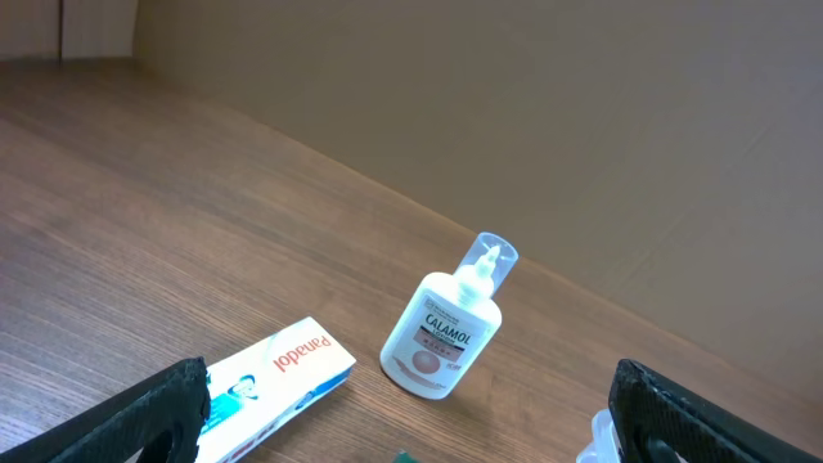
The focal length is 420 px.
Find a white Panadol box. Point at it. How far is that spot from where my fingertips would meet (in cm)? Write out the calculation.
Where the fingertips would meet: pixel (408, 380), depth ≈ 9.5 cm
White Panadol box: pixel (277, 381), depth ≈ 24.8 cm
Forward = object depth − fingertip depth = 24.8 − 9.5 = 15.3 cm
Right of the fingertips ≈ -8.0 cm
Down from the fingertips ≈ 5.5 cm
Distance = √(forward² + right² + down²) = √(15.3² + (-8.0)² + 5.5²) = 18.1 cm
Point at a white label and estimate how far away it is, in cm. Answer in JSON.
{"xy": [450, 331], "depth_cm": 28.8}
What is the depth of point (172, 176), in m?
0.424
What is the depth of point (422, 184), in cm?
62.2
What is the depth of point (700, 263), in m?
0.583
